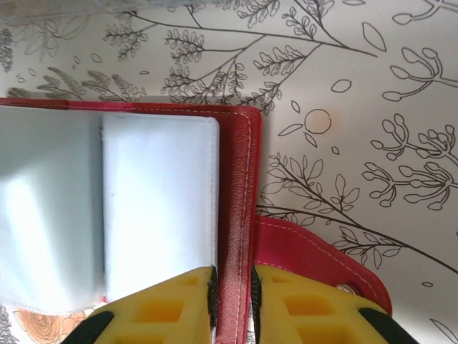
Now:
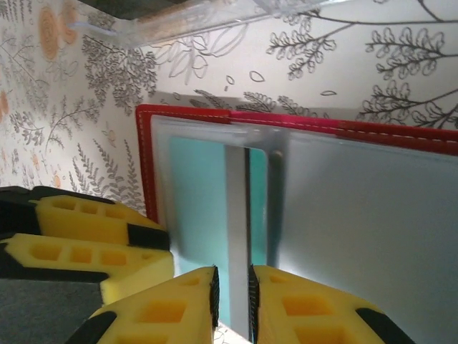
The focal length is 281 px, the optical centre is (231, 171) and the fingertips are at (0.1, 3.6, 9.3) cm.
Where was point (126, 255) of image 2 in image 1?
out of view
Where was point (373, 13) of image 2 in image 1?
[167, 17]
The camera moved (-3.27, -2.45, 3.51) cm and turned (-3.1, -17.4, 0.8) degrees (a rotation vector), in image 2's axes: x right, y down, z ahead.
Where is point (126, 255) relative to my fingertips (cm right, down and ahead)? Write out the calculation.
In image 1: out of view, so can't triangulate
Depth by eye ≈ 11.2 cm
Right of the camera = (x - centre x) × depth / focal length = (126 - 231) × 11.2 / 281 = -4.2 cm
Down from the camera = (y - centre y) × depth / focal length = (255 - 171) × 11.2 / 281 = 3.3 cm
Offset = (right, down, depth) - fingertips = (-4.2, 3.3, 11.2) - (0.1, 3.6, 9.3) = (-4.3, -0.3, 1.9) cm
Between the fingers? no
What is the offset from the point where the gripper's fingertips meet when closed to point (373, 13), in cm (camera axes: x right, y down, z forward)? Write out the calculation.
In image 1: (167, 17)
Lens distortion: small
Corrected for the turn = (167, 17) rotated by (3.1, 17.4, -0.8) degrees = (251, 1)
Disparity in x = 251 - 373 = -122 px
Pixels from centre = 251 - 231 = 20 px
Depth = (focal length × move right - pixels from centre × move ahead) / disparity = (281 × (-3.27) - 20 × 3.51) / (-122) = (-918.87 - 70.2) / (-122) = -989.07 / (-122) = 8.1 cm
Right of the camera = (x - centre x) × depth / focal length = (373 - 231) × 8.1 / 281 = 4.1 cm
Down from the camera = (y - centre y) × depth / focal length = (13 - 171) × 8.1 / 281 = -4.6 cm
Offset = (right, down, depth) - fingertips = (4.1, -4.6, 8.1) - (0.1, 3.6, 9.3) = (4.0, -8.2, -1.2) cm
Between the fingers? no
